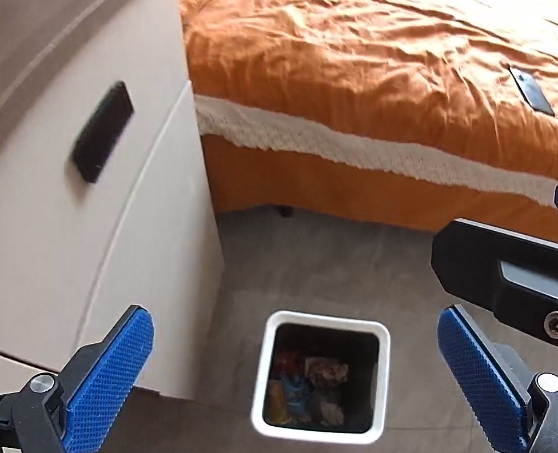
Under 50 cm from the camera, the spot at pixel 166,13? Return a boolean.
true
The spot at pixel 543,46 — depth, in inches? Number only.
29.2
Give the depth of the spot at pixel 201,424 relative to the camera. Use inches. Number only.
28.2
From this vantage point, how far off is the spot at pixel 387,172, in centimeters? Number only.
66.7
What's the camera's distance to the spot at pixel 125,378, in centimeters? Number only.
9.0
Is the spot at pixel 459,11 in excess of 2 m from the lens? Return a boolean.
false
